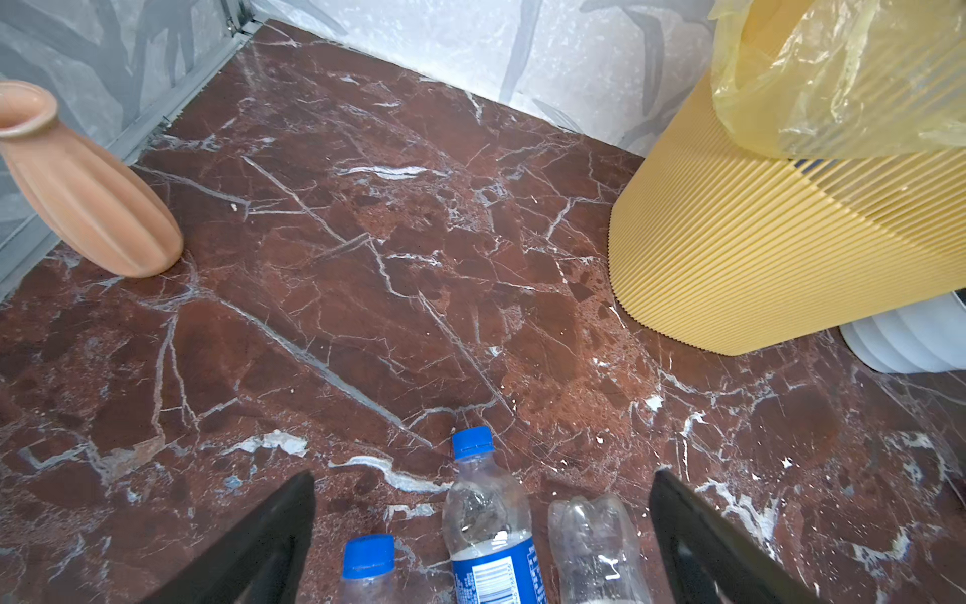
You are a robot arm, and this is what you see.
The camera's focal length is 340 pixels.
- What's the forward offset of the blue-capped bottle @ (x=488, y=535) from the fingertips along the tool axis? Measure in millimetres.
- 66 mm
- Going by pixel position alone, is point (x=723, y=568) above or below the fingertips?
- below
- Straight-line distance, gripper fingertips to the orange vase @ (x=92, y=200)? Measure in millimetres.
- 291 mm
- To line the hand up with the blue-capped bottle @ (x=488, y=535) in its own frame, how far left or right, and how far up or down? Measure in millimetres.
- right: 6 mm and down: 130 mm
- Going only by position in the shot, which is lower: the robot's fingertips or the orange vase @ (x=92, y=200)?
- the robot's fingertips
